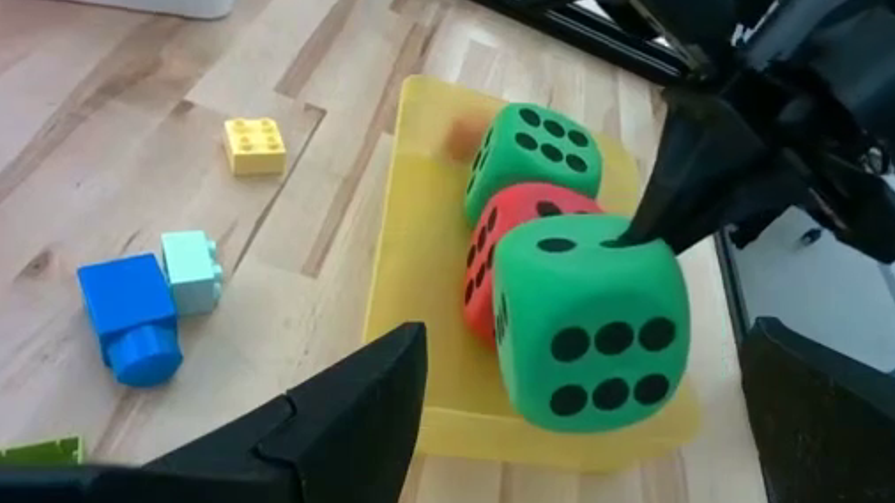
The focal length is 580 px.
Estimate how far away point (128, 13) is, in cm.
42.6
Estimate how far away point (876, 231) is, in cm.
26.7
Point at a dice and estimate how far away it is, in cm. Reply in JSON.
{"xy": [591, 298], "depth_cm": 23.6}
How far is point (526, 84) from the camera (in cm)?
59.4
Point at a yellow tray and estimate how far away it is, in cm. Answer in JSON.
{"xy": [474, 429], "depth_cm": 29.6}
